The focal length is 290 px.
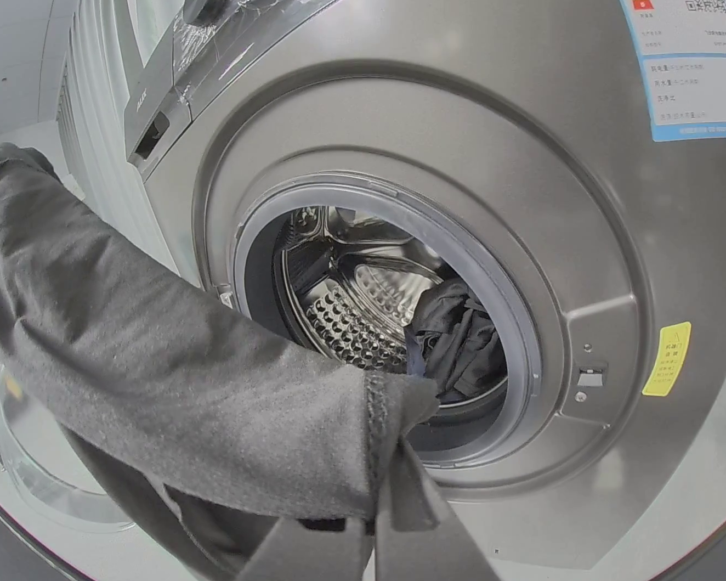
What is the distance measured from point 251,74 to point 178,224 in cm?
23.9

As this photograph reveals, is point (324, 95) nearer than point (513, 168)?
No

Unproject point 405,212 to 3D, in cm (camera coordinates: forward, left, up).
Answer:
(16.3, -2.5, 4.6)

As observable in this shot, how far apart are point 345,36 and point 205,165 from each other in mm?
186

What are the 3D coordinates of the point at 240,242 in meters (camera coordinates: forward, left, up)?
(0.265, 0.120, 0.046)

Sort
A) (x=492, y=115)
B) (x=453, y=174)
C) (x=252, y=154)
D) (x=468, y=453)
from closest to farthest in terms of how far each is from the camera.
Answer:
(x=492, y=115) → (x=453, y=174) → (x=252, y=154) → (x=468, y=453)

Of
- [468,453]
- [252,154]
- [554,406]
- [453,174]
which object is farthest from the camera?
[468,453]

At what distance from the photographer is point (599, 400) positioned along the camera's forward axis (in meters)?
0.152

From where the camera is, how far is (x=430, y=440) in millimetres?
307

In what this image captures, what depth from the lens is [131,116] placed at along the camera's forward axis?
27.3cm

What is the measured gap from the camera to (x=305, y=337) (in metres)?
0.410

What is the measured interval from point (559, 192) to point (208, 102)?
26.2 centimetres

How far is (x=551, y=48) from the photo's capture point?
0.082 m

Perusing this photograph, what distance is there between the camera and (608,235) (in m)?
0.112

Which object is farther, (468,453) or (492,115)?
(468,453)

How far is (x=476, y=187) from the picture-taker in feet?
0.465

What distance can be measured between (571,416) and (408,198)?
0.193 meters

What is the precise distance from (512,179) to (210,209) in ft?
0.944

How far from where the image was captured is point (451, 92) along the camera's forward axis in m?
0.118

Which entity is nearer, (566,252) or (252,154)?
(566,252)

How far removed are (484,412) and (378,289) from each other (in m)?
0.360

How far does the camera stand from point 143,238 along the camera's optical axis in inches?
55.60

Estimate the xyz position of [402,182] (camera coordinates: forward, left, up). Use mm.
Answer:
(161, -24, 64)
